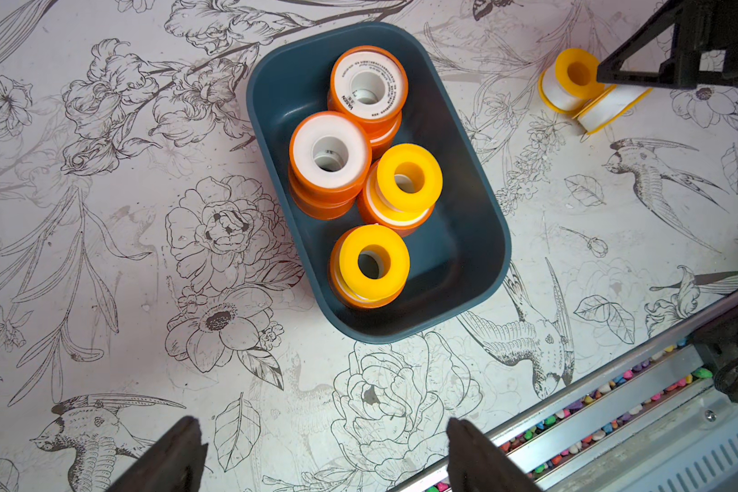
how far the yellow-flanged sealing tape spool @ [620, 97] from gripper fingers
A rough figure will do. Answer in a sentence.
The yellow-flanged sealing tape spool @ [620, 97] is located 40 cm from the end effector's fingertips.
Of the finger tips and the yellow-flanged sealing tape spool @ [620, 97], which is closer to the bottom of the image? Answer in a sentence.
The finger tips are nearer the bottom of the image than the yellow-flanged sealing tape spool @ [620, 97].
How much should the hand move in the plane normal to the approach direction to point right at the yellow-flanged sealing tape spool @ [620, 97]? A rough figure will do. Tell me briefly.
It's 28 cm right and 9 cm up.
